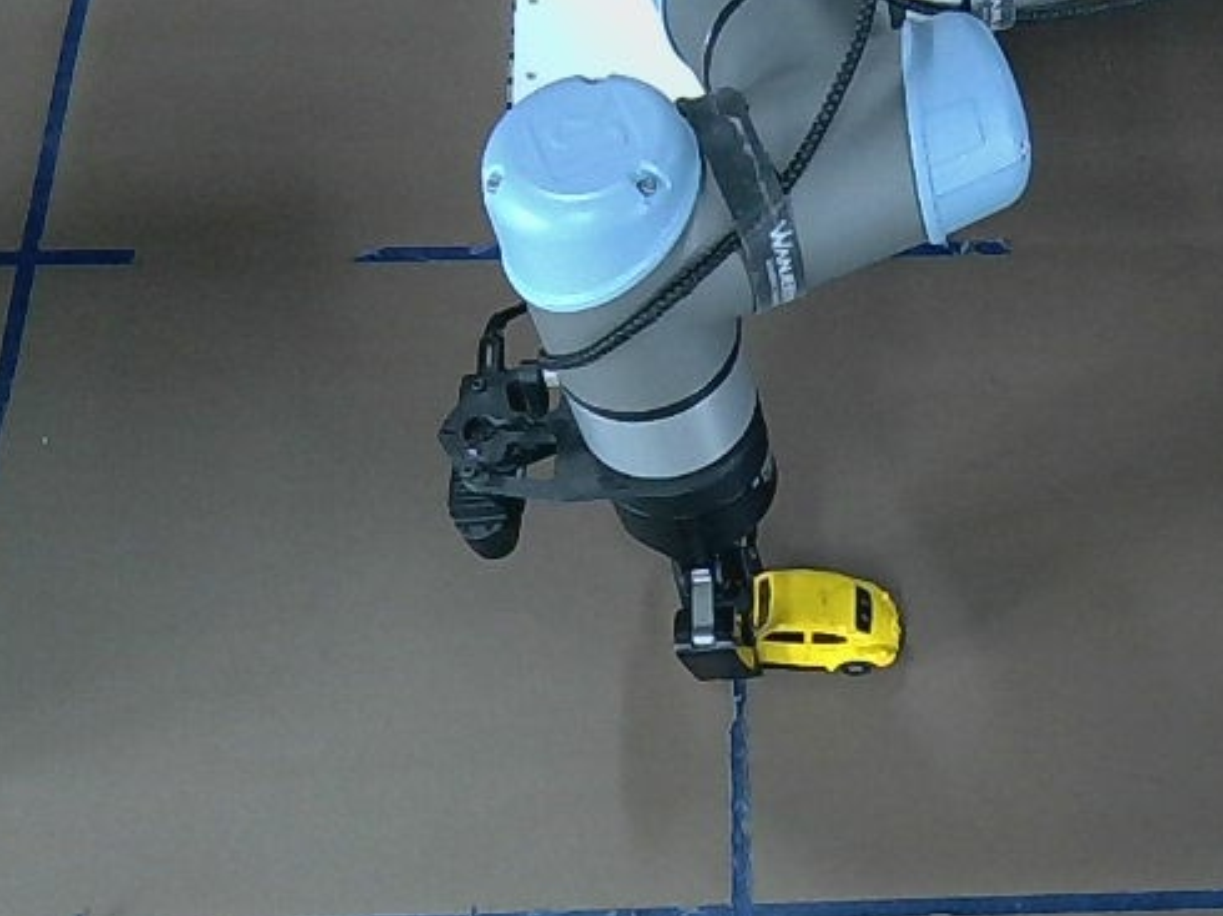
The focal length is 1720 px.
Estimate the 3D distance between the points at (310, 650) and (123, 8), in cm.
46.6
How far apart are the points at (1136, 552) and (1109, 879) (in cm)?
18.5
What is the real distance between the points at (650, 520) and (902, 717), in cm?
20.1
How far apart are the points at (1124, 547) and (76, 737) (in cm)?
54.4
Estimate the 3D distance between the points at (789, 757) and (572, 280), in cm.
32.7
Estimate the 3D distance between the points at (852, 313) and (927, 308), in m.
0.043
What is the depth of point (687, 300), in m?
0.621
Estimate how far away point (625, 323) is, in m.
0.619
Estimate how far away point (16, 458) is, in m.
0.921
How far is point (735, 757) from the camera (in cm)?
86.5
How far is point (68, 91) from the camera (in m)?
1.016
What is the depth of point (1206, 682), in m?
0.896
